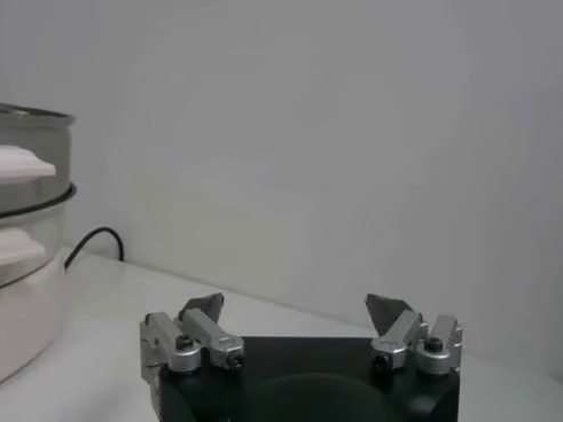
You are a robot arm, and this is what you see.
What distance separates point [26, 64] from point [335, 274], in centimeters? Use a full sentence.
The segment joining point [26, 64] and point [335, 274] has a length of 58.3 cm.
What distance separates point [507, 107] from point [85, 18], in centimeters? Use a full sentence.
The segment joining point [507, 107] and point [85, 18] has a length of 58.1 cm.
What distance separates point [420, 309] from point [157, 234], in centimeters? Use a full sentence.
The segment joining point [420, 309] and point [157, 234] has a length of 38.6 cm.
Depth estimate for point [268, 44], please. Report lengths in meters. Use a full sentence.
Point [268, 44] is at a depth of 0.476 m.
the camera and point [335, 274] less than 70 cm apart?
Yes.
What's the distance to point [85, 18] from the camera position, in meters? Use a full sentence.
Point [85, 18] sits 0.550 m from the camera.
